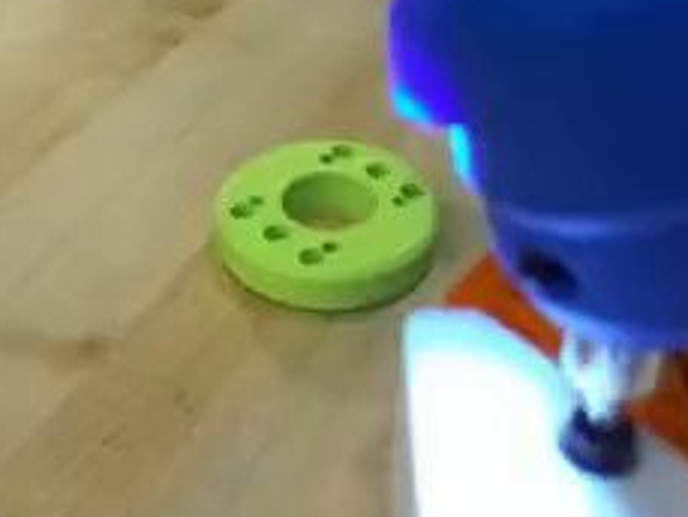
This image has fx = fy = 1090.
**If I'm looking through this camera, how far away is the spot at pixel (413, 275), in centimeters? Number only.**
41.6

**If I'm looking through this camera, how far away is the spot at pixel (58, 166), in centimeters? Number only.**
47.7

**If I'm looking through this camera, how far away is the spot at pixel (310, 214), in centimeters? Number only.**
44.7

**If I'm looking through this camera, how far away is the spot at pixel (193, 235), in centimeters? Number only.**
44.4

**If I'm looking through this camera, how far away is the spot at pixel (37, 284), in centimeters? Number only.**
42.0

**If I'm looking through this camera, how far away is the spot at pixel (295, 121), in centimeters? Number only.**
50.9

